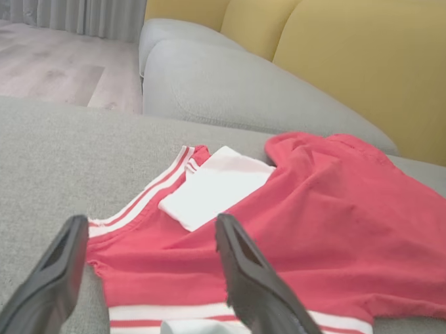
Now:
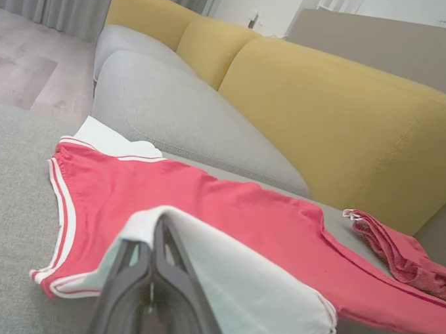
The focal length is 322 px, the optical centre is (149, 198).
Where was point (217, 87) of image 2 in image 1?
[270, 58]
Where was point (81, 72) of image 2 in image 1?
[128, 72]
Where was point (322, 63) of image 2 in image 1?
[393, 5]
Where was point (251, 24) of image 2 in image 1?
out of view
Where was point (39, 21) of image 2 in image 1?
[82, 33]
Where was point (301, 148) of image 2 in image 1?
[381, 105]
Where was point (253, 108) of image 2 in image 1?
[315, 72]
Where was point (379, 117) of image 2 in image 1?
out of view
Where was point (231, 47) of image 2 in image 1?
[280, 13]
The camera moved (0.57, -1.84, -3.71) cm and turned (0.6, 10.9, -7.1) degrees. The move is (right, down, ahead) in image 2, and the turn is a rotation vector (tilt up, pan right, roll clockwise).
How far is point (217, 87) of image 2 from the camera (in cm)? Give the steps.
Match in image 1: (270, 58)
Lens distortion: small
With the camera's turn undone = (270, 58) rotated by (-0.6, -10.9, 7.1) degrees = (219, 81)
Parallax in y = 81 - 87 = -6 px, too small to triangulate
Depth by eye ≈ 177.4 cm
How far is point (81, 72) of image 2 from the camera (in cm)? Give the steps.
Match in image 1: (128, 72)
Lens distortion: small
With the camera's turn undone = (128, 72) rotated by (-0.6, -10.9, 7.1) degrees = (81, 67)
Parallax in y = 67 - 72 = -5 px, too small to triangulate
Depth by eye ≈ 227.0 cm
